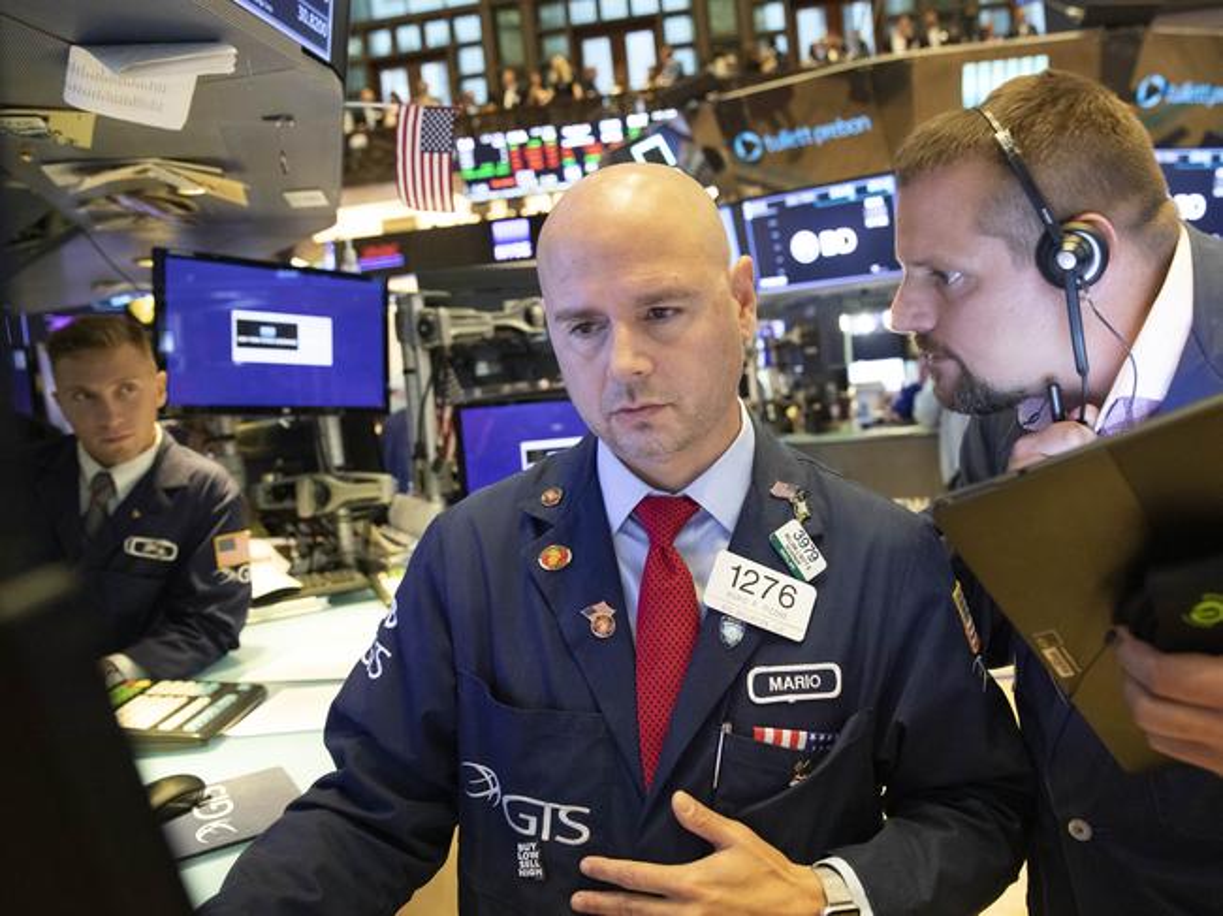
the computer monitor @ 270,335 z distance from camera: 2.5 m
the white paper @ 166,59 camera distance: 1.9 m
